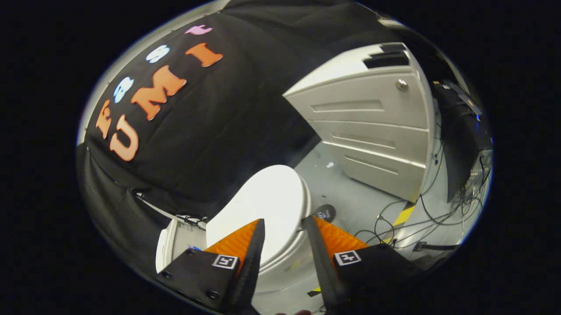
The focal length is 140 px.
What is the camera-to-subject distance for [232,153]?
112.2 cm

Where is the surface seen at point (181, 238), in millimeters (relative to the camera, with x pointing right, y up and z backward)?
(-419, -368, -359)

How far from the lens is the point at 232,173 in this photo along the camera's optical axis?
3.911 feet

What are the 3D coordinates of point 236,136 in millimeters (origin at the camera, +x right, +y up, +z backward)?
(-387, 211, -1078)

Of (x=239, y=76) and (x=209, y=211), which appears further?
(x=209, y=211)

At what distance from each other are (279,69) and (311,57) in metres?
0.395

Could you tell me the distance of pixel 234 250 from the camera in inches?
3.11

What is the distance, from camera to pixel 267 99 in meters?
1.069

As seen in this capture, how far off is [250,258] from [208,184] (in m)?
1.257

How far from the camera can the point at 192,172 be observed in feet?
3.305

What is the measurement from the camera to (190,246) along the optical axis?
0.347m

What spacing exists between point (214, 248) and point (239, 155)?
3.726ft

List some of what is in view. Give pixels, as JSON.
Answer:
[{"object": "bowl", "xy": [287, 256]}, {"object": "white drawer cabinet", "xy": [372, 123]}, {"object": "tank", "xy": [168, 244]}]

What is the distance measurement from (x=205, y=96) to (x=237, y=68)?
36.1cm

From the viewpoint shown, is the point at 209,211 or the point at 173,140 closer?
the point at 173,140

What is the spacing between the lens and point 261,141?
119.8 cm

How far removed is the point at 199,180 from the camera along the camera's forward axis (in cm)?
106.7
